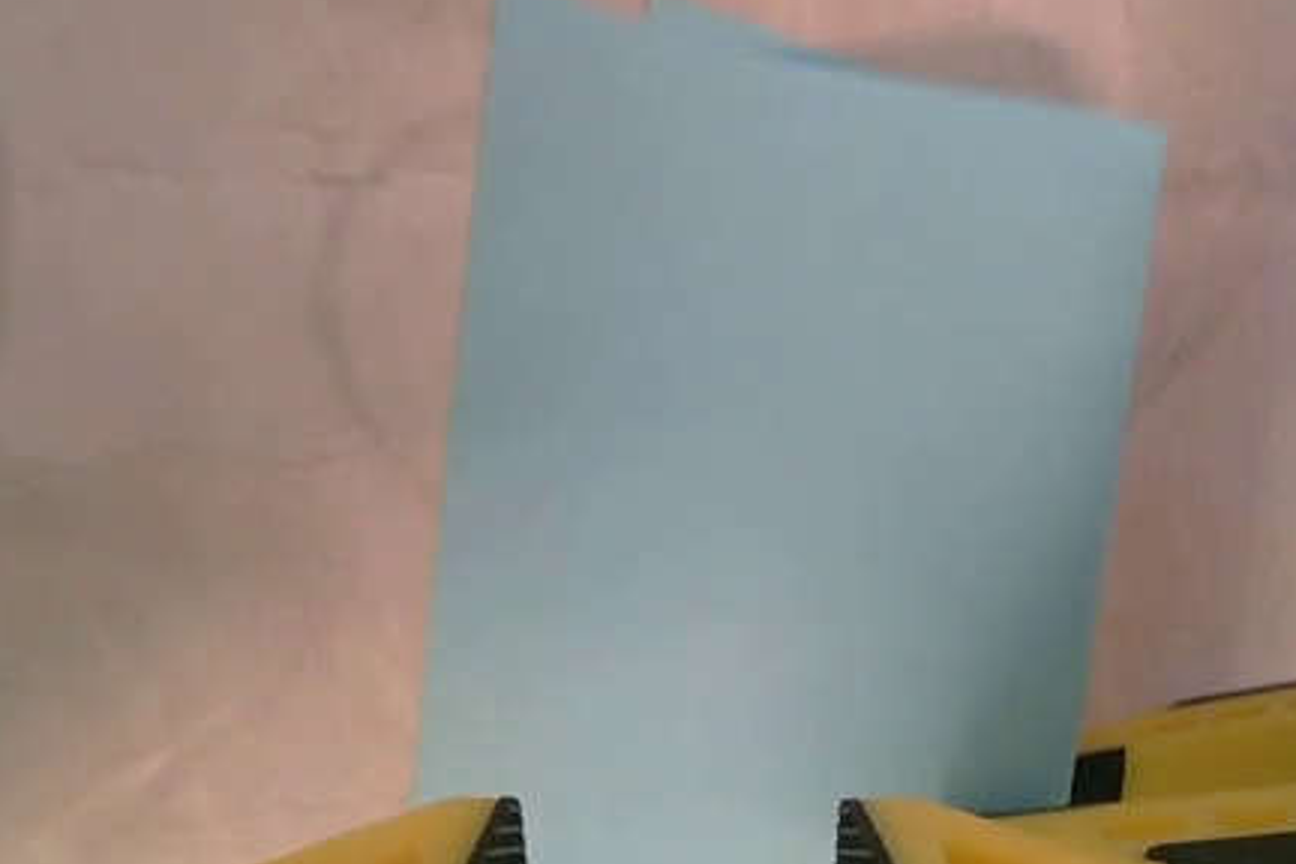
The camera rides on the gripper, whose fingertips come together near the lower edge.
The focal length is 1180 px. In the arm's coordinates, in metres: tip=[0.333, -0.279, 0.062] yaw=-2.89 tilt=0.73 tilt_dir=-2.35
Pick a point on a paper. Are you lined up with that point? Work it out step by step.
Paper: at (802, 316)
Spot straight below the gripper: (434, 709)
Gap right in the picture ≈ 0.051 m
Gap up in the picture ≈ 0.042 m
Picture right, in the arm's axes = (cos(yaw), sin(yaw)) = (cos(-2.89), sin(-2.89)) = (-0.969, -0.249)
Picture up, in the arm's axes = (-sin(yaw), cos(yaw)) = (0.249, -0.969)
Move = gap right × picture right + gap up × picture up = 0.051 × (-0.969, -0.249) + 0.042 × (0.249, -0.969) = (-0.039, -0.053) m
Goal = tip + move = (0.333, -0.279) + (-0.039, -0.053) = (0.294, -0.332) m
Distance to move = √((-0.039)² + (-0.053)²) = 0.066 m
Lined up (within 0.02 m)? 0.066 ≥ 0.02, so no
